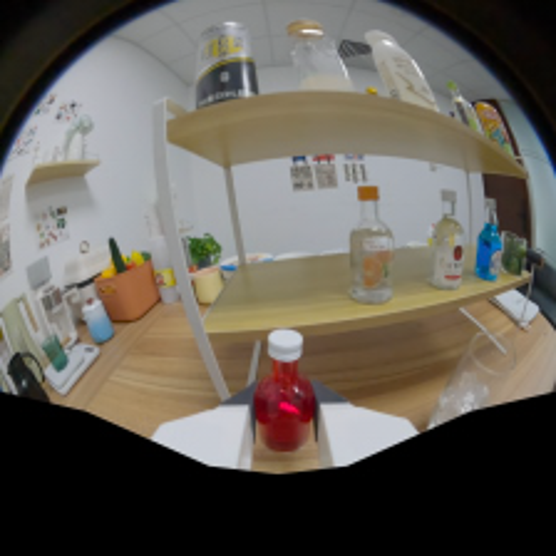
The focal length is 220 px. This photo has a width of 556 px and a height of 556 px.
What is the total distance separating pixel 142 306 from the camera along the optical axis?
1.834 feet

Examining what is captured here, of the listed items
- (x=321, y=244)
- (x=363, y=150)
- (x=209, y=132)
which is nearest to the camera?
(x=209, y=132)

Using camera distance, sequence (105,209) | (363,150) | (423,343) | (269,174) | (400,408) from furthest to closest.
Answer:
(269,174), (105,209), (423,343), (363,150), (400,408)

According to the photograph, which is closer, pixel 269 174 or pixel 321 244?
pixel 269 174

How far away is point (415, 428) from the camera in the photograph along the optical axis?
0.562 feet

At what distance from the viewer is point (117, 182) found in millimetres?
822

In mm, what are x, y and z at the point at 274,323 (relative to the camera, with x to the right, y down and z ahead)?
(-3, 35, 168)

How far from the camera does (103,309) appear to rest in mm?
438

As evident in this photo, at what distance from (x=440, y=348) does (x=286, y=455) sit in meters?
0.305

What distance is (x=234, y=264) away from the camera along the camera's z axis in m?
0.561

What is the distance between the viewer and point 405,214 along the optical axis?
183.6cm

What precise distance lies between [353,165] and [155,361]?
2045 mm

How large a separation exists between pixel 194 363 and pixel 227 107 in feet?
1.272

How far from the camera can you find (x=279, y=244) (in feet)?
6.532

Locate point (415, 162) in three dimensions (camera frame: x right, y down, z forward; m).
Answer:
(1.412, -1.203, 1.636)

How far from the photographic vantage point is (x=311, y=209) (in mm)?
1871

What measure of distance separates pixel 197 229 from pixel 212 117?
2001mm

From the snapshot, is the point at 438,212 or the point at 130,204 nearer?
the point at 130,204

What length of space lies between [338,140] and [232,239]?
6.119ft

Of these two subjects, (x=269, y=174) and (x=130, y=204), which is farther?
(x=269, y=174)

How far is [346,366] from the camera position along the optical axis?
0.312 metres

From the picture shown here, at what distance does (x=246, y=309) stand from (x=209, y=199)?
1.930 meters

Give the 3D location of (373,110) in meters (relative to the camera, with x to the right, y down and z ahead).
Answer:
(0.070, -0.124, 0.109)
